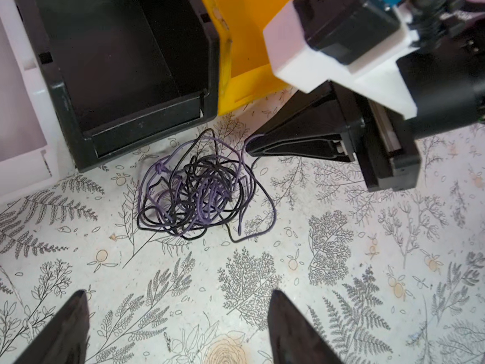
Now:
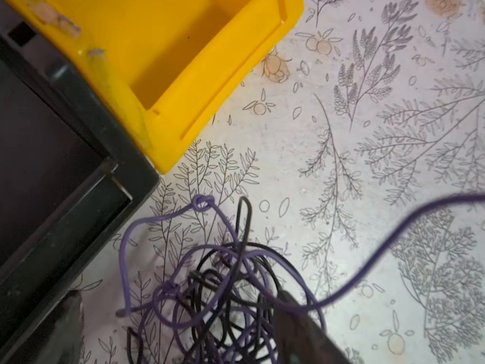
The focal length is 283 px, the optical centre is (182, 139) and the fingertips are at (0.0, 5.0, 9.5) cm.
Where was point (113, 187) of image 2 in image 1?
[199, 104]
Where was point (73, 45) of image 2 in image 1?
[223, 34]
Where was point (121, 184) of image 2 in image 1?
[204, 105]
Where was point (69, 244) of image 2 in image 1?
[169, 117]
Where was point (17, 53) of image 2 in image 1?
[199, 24]
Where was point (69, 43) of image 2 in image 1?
[222, 32]
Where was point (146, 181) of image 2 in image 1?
[212, 111]
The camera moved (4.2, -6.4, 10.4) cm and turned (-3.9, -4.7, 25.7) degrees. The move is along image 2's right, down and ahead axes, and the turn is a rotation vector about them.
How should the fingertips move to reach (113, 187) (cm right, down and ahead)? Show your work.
Same point in image 1: (199, 104)
Lens distortion: small
Corrected for the turn = (199, 104) rotated by (3.9, 4.7, -25.7) degrees = (200, 75)
Parallax in y = 75 - 187 = -112 px
Pixels from centre = 75 - 139 = -64 px
Depth = (focal length · move down - pixels from centre · move ahead) / parallax = (283 · (-6.4) - (-64) · 10.4) / (-112) = (-1811.2 - (-665.6)) / (-112) = -1145.6 / (-112) = 10.2 cm
Right of the camera = (x - centre x) · depth / focal length = (113 - 182) · 10.2 / 283 = -2.5 cm
Down from the camera = (y - centre y) · depth / focal length = (187 - 139) · 10.2 / 283 = 1.7 cm
From the fingertips = (right, down, depth) - fingertips = (-2.5, 1.7, 10.2) - (0.0, 5.0, 9.5) = (-2.5, -3.3, 0.7) cm
Between the fingers? no
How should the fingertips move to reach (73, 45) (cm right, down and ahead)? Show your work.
Same point in image 1: (223, 34)
Lens distortion: small
Corrected for the turn = (223, 34) rotated by (3.9, 4.7, -25.7) degrees = (192, -2)
Parallax in x = 192 - 73 = 119 px
Pixels from centre = 192 - 182 = 10 px
Depth = (focal length · move right - pixels from centre · move ahead) / parallax = (283 · 4.2 - 10 · 10.4) / 119 = (1188.6 - 104) / 119 = 1084.6 / 119 = 9.1 cm
Right of the camera ≈ -3.5 cm
Down from the camera ≈ -2.8 cm
From the fingertips = (right, down, depth) - fingertips = (-3.5, -2.8, 9.1) - (0.0, 5.0, 9.5) = (-3.5, -7.8, -0.4) cm
Between the fingers? no
